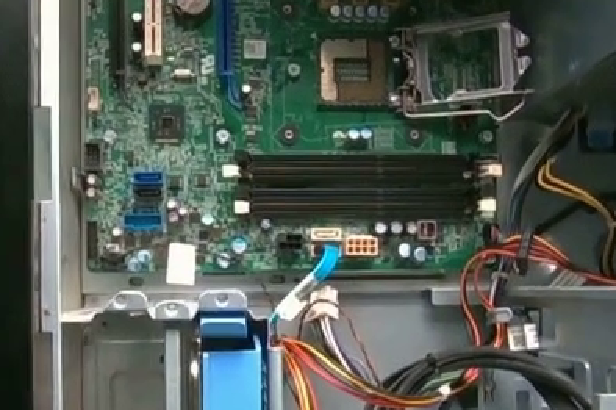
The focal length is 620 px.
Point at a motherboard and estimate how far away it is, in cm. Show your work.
Position in the image: (305, 63)
Edge pixels: (86, 83), (516, 83)
Apparent size = 516 - 86 = 430 px
Real size: about 24.9 cm
Distance = focal length * real size / apparent size = 620 * 24.9 / 430 = 35.9 cm
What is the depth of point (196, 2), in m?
0.36
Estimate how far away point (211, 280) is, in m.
0.37
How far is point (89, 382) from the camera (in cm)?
37.5
